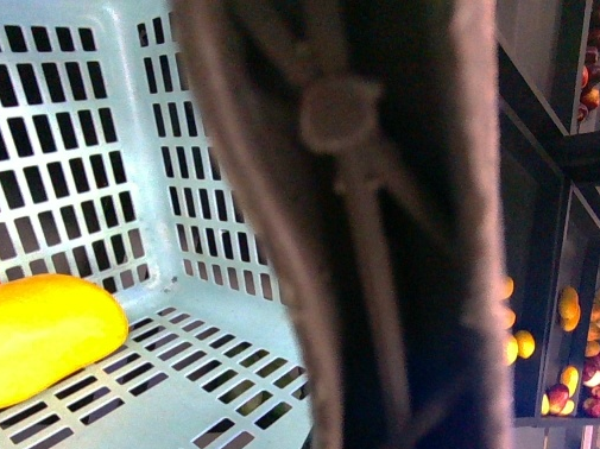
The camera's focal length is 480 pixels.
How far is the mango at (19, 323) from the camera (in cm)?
26.1
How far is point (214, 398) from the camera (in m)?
0.264
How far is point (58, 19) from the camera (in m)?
0.261
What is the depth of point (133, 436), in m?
0.242
